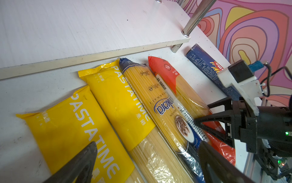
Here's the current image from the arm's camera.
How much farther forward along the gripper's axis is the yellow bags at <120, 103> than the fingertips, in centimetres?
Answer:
9.4 centimetres
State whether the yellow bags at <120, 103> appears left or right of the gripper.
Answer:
Left
